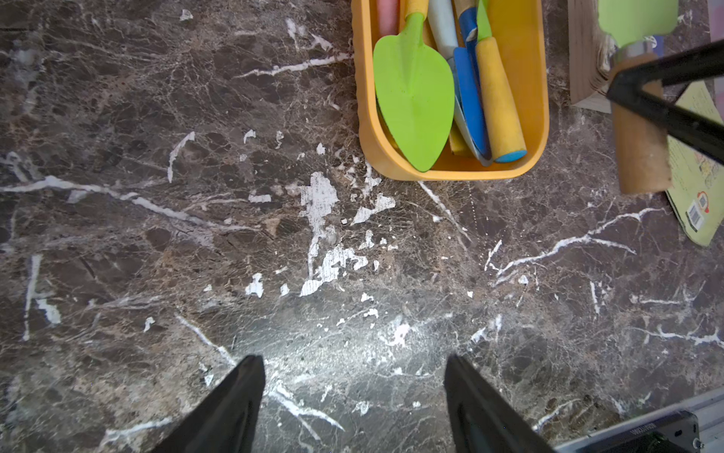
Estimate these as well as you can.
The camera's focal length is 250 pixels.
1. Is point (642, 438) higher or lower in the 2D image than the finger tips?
lower
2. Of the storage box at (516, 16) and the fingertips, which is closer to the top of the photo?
the storage box at (516, 16)
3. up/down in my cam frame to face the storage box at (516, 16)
up
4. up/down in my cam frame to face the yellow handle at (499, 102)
up
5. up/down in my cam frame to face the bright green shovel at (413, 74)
up
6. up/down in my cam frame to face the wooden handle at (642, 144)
up
